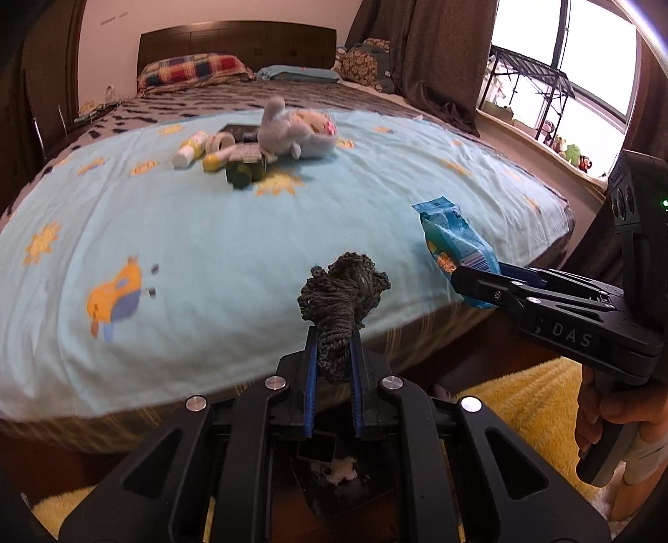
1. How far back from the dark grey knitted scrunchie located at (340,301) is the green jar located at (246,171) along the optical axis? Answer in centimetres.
9.9
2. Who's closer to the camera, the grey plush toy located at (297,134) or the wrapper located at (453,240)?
wrapper
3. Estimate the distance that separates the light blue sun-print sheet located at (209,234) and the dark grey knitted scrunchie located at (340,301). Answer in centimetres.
11.8
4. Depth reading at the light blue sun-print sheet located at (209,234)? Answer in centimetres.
17.7
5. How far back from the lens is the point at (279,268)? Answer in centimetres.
16.8
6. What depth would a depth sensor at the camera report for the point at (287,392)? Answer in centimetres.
7.3
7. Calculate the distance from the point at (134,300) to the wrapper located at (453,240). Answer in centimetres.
22.0
